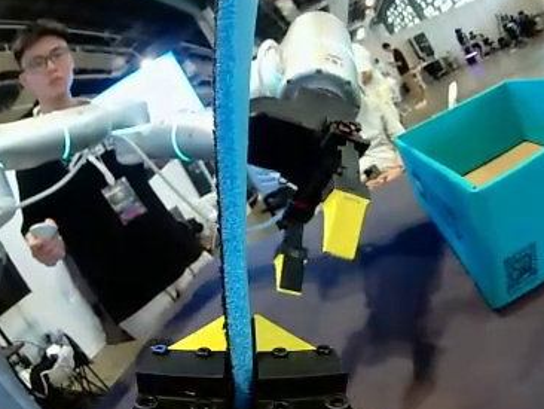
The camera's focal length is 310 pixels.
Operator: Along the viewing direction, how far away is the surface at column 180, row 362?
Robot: 0.08 m
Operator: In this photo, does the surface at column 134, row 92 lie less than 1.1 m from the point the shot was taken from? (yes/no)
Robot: no
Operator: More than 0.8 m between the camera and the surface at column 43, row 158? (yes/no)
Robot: no
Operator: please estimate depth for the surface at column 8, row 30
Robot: 3.15 m
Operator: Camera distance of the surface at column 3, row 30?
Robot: 3.06 m
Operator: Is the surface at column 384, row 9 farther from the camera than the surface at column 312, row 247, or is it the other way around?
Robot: the surface at column 384, row 9
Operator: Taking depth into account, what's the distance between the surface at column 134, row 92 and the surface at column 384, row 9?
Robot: 7.57 m
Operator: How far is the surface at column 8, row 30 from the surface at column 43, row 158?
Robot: 5.46 m
